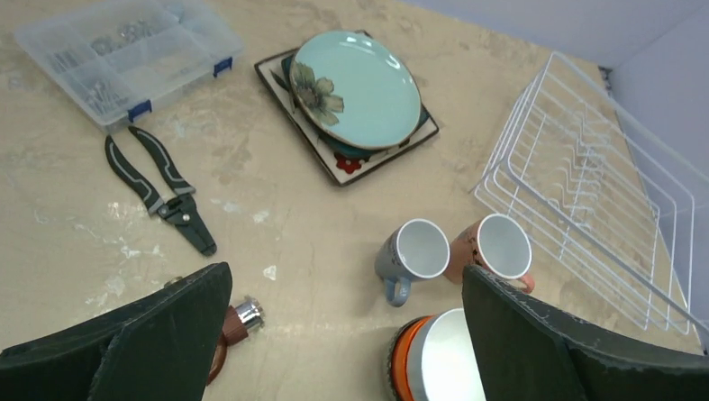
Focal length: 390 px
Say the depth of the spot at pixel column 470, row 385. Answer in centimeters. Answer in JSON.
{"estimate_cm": 37.6}

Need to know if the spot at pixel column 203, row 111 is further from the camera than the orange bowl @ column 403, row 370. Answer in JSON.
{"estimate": true}

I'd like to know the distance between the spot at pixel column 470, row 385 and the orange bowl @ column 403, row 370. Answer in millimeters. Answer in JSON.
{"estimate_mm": 68}

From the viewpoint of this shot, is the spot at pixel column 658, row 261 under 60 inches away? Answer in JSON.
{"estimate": true}

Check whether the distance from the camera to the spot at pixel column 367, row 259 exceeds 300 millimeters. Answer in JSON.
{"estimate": true}

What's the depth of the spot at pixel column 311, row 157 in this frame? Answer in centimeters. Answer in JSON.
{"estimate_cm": 53.3}

